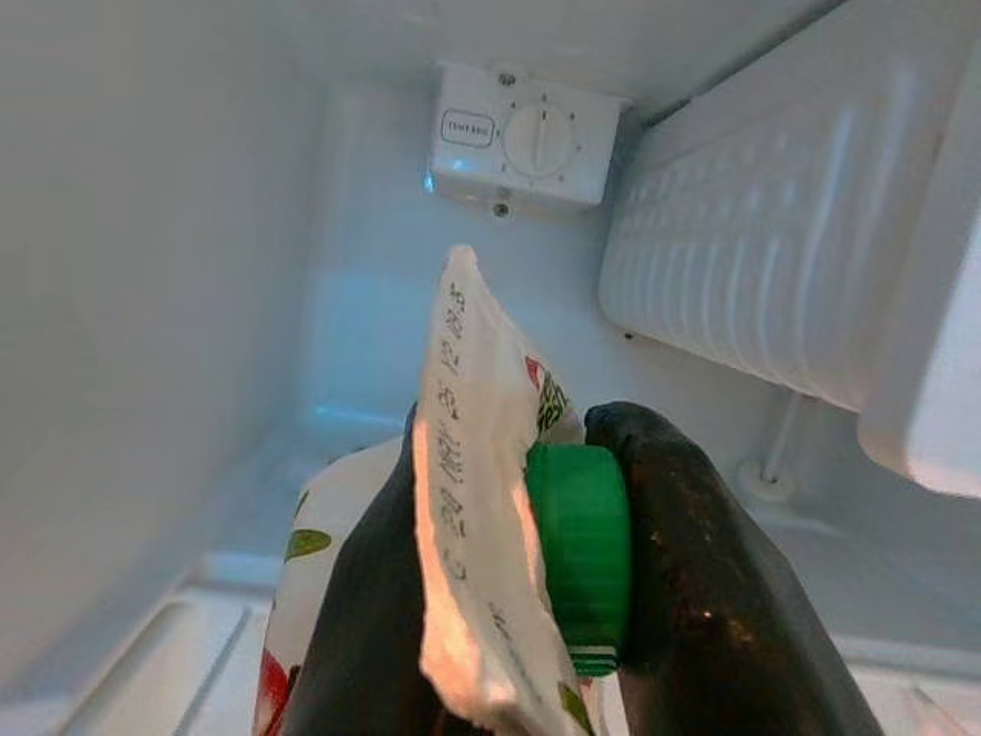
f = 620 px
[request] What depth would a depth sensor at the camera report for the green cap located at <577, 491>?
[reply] 2.8 in
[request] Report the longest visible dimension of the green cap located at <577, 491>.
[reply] 1.0 in
